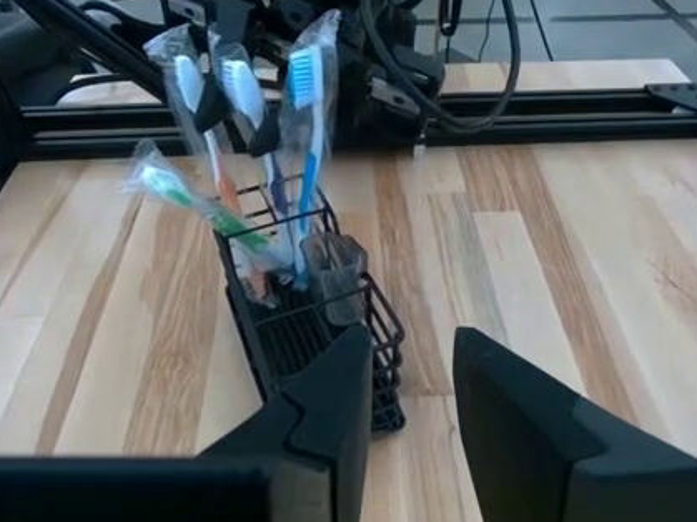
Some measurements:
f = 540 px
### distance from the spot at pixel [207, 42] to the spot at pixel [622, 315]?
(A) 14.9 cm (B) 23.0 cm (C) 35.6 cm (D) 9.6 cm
C

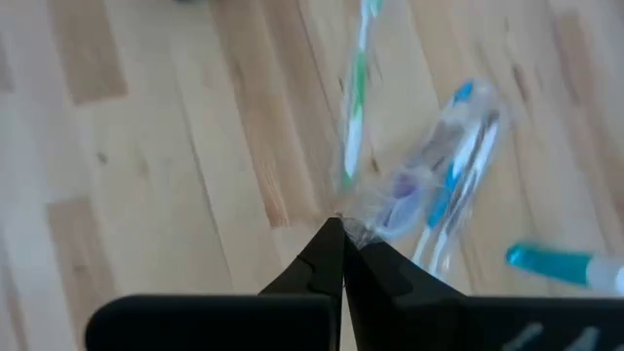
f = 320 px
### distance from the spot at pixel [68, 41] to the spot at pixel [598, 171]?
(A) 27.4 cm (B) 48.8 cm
B

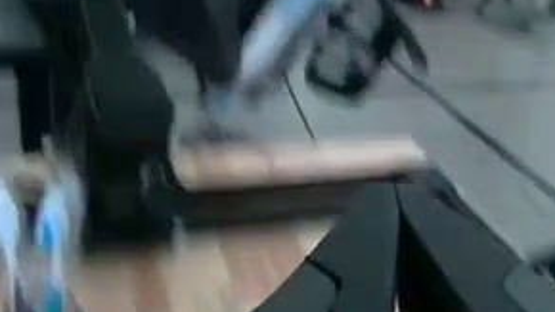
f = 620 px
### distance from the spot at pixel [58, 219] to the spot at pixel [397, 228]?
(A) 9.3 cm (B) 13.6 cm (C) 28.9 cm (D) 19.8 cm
C

